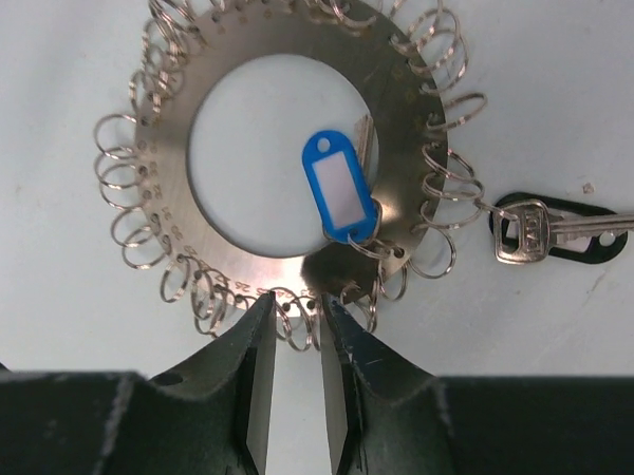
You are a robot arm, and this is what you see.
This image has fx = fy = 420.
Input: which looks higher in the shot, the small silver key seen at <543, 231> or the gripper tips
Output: the small silver key seen at <543, 231>
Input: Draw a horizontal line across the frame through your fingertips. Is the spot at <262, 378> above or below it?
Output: below
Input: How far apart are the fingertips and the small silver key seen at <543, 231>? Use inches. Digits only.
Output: 3.8
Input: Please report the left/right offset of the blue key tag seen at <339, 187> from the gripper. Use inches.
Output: right: 0.7
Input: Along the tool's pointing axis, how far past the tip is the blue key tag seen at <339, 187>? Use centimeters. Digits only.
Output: 4.7
